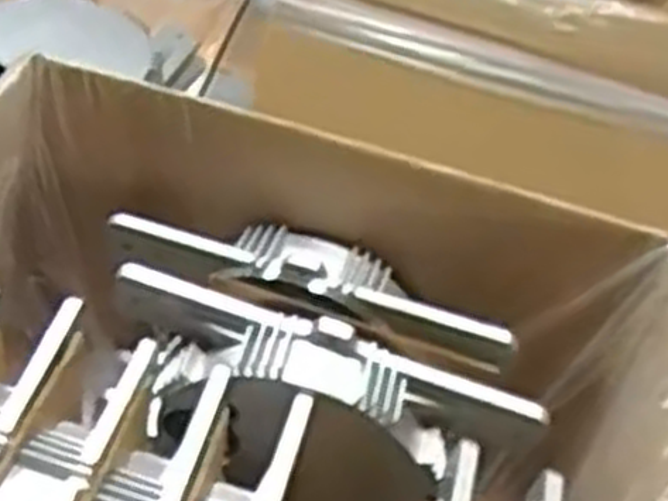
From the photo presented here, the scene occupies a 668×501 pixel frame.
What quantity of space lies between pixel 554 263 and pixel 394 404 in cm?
14.2

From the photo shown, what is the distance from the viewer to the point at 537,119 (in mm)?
913

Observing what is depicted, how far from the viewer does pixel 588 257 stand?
0.692 metres

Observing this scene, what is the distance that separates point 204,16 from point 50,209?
67.7 centimetres

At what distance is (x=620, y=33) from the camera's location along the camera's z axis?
85.2cm

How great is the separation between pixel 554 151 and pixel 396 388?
0.348 metres

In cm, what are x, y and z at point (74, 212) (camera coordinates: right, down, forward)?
(-18.4, -2.7, 74.9)

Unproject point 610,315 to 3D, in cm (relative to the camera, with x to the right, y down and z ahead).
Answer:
(16.8, 3.8, 69.3)

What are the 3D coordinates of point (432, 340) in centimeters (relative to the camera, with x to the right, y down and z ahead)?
(5.9, 5.5, 68.4)

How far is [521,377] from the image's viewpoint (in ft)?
2.415

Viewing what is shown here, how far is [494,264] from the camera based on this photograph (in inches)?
28.20

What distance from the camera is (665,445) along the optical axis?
56.1 cm

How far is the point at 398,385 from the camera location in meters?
0.657

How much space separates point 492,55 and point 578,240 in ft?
0.818

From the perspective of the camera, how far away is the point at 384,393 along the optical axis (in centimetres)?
65.0

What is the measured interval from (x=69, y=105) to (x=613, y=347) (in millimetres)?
372

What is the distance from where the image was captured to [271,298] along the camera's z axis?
0.681 metres

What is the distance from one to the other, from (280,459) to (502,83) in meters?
0.428
